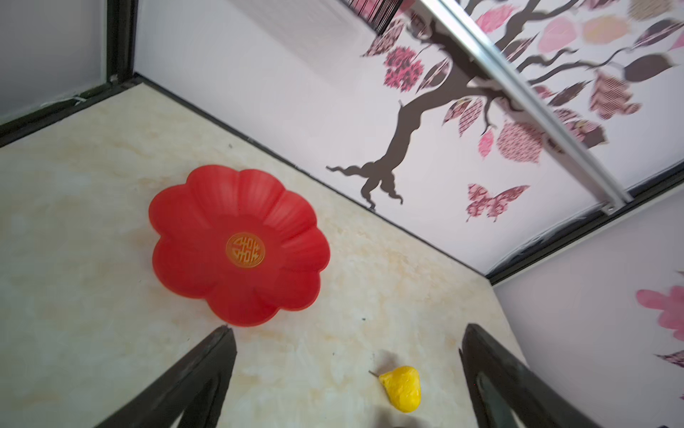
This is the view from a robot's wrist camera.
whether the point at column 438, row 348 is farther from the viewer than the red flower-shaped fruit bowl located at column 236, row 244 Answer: Yes.
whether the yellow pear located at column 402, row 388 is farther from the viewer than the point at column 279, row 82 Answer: No.
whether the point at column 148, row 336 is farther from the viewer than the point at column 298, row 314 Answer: No.
